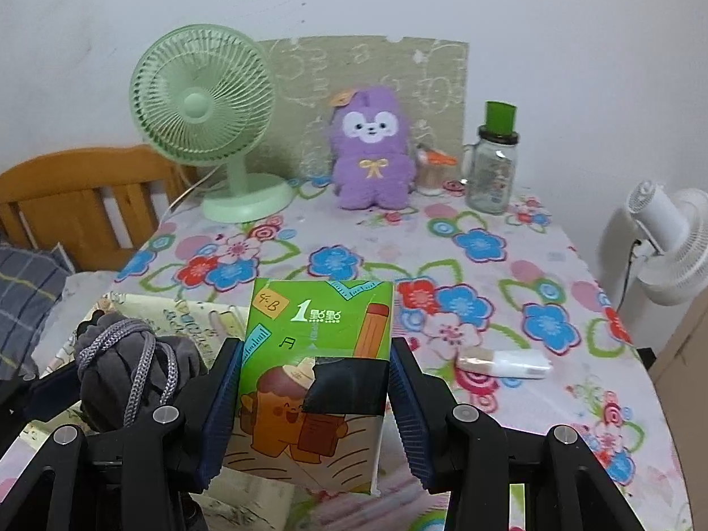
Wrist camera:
(1) check: width of the purple plush toy < 7.5 cm? Write 1 for yes and 0 for no.
Solution: 0
(2) Would you say the green fan or the purple plush toy is farther from the camera?
Solution: the purple plush toy
(3) At what distance from the camera does the green tissue pack appear? Round it.
Solution: ~10 cm
